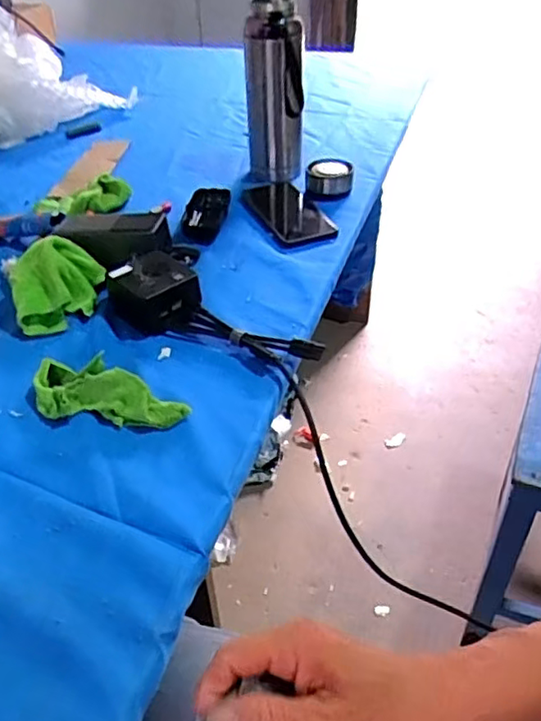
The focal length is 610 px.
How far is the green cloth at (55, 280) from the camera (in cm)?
67.4
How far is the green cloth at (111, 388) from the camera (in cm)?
56.7
